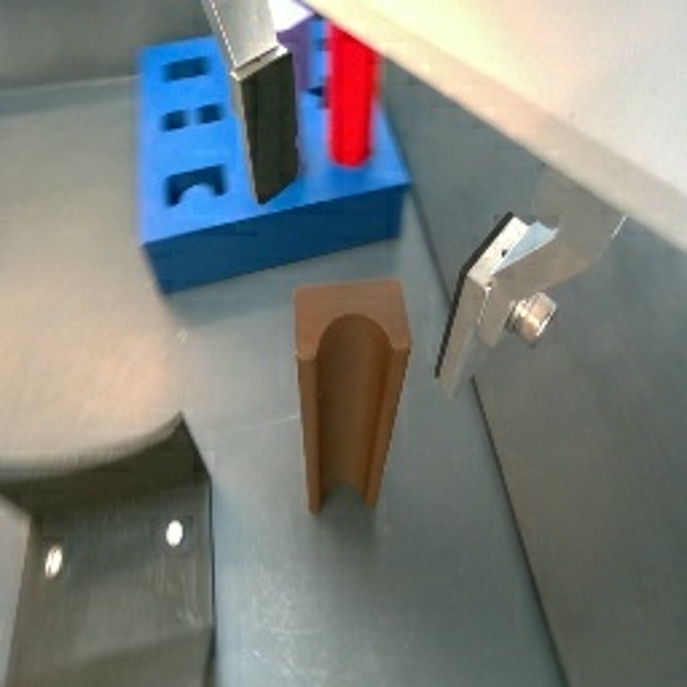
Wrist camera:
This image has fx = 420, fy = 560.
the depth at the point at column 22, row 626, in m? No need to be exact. 0.25
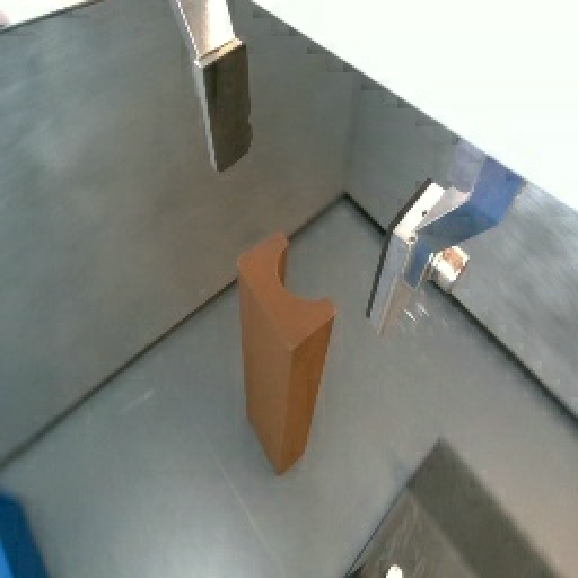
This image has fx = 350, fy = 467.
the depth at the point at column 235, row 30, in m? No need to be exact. 0.34
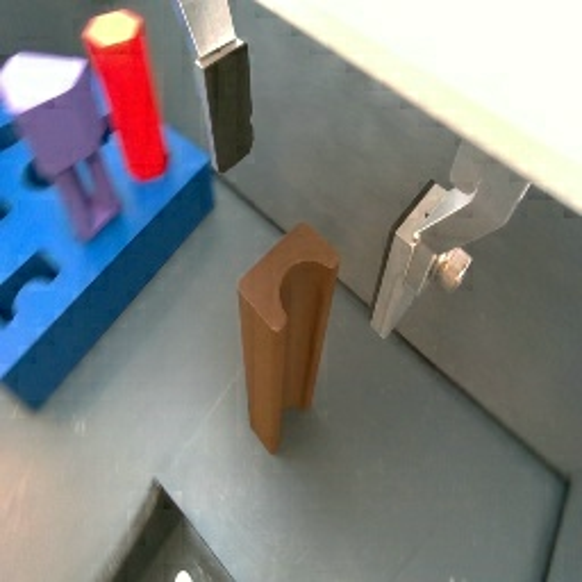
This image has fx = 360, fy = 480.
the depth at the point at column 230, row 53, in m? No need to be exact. 0.13
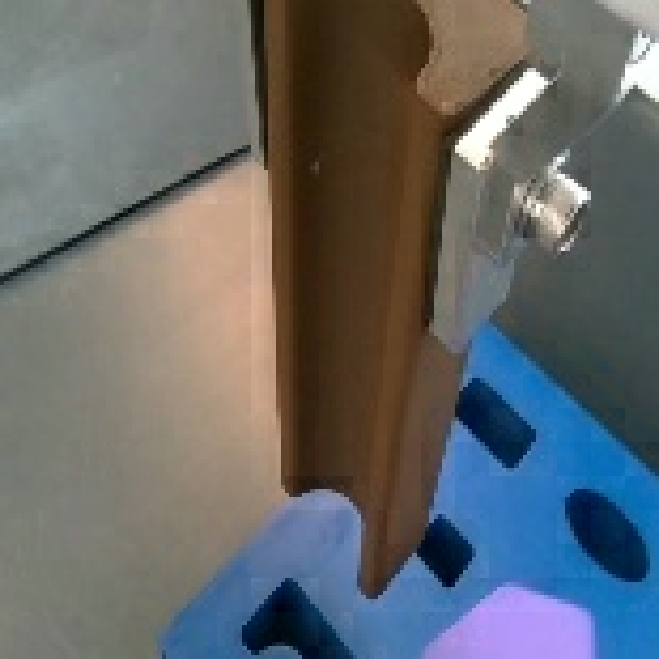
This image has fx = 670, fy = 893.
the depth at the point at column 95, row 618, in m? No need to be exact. 0.33
